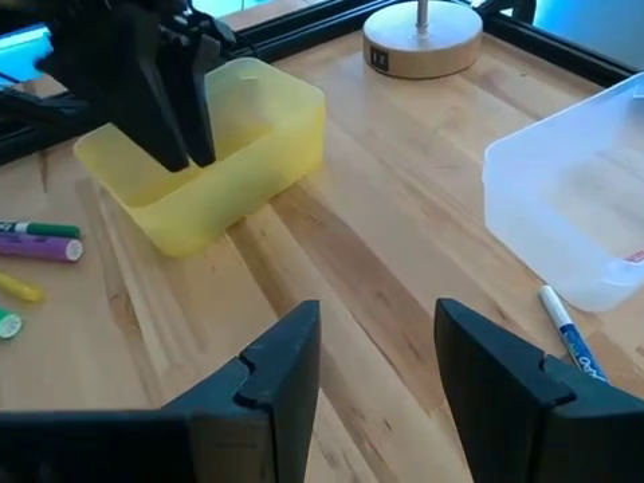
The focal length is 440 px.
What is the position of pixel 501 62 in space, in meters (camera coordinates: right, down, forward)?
(0.209, -0.209, 0.492)

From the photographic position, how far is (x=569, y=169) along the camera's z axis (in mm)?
355

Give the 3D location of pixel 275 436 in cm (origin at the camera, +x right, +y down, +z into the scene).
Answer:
(-0.7, 2.8, 6.2)

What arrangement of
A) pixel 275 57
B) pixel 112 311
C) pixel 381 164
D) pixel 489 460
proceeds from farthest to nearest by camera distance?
pixel 275 57, pixel 381 164, pixel 112 311, pixel 489 460

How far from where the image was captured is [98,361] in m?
0.305

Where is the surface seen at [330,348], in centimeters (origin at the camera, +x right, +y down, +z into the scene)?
(0.6, 7.1, 28.9)

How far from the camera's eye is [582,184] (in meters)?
0.350

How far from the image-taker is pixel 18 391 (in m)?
0.299

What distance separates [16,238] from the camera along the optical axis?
1.239ft

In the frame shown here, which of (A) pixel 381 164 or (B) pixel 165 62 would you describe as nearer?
(B) pixel 165 62

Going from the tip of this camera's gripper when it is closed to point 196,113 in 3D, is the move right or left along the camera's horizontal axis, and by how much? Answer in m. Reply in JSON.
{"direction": "left", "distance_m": 0.091}

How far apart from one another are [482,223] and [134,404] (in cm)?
28.1

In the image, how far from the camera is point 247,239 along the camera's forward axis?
362mm

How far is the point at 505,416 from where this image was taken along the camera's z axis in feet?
0.222

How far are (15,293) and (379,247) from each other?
0.288 m

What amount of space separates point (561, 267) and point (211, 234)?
26.3cm

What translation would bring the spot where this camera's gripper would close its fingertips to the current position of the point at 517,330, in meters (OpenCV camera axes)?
(0.113, 0.040, 0.170)

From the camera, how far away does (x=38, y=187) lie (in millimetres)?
447

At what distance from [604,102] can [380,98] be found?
221mm

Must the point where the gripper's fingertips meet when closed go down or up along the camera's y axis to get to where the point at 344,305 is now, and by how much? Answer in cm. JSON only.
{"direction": "down", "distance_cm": 2.7}

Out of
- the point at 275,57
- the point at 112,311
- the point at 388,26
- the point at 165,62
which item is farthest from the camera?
the point at 275,57

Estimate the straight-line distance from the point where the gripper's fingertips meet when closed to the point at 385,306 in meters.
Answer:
0.199

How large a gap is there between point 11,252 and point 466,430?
0.419 meters

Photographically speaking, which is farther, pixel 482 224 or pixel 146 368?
pixel 482 224

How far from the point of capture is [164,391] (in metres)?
0.285

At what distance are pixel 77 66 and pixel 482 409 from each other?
233 mm
